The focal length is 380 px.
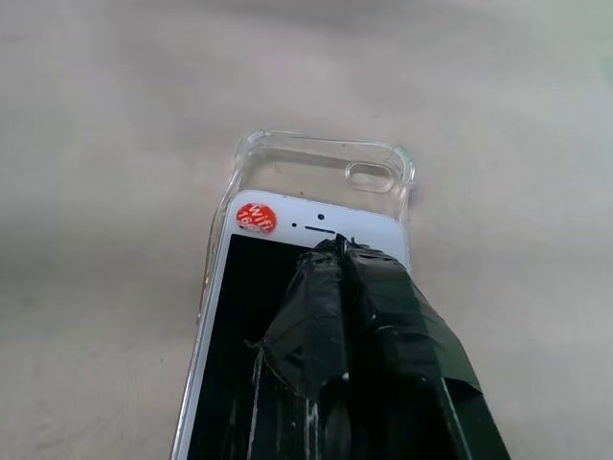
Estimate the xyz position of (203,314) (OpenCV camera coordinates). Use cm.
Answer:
(-2.3, 2.0, 9.0)

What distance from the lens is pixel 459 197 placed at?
127mm

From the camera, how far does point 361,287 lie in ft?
0.23

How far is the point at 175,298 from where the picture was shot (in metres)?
0.10

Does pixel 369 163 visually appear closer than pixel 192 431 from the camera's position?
No

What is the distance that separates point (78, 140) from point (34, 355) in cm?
5.8

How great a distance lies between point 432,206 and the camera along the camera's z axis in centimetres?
12.4

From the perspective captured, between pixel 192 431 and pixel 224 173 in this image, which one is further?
pixel 224 173

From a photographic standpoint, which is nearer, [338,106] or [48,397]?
[48,397]

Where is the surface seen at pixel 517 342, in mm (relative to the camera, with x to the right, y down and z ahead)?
(63, 33, 110)

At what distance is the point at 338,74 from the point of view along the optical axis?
13.7 cm

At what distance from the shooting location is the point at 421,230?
0.394ft

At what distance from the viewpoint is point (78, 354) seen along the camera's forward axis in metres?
0.09

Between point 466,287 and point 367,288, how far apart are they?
0.06 metres

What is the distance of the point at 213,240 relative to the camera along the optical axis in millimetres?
108

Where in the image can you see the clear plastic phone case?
[321, 168]

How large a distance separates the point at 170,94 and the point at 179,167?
0.03 metres
